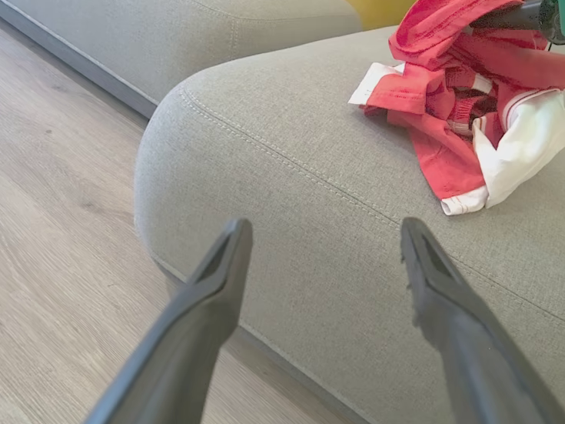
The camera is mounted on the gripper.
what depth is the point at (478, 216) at 32 cm
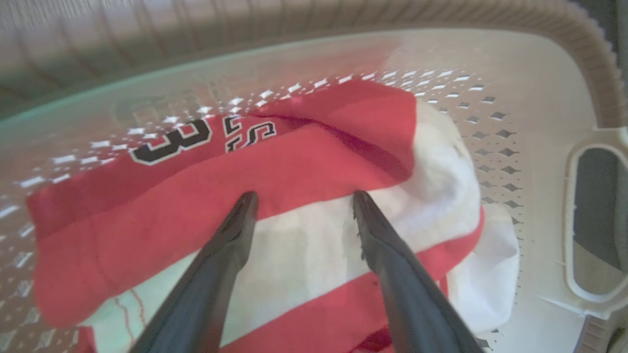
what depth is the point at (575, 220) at 13 cm
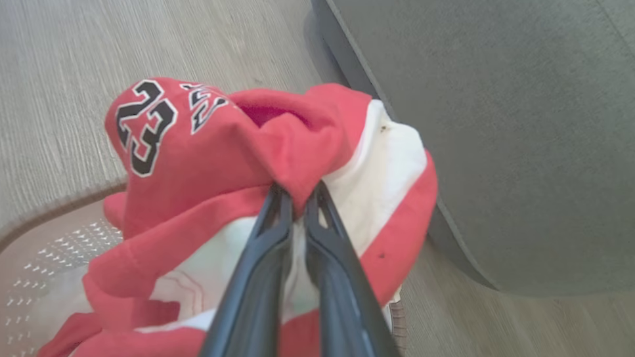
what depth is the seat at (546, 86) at 27 cm
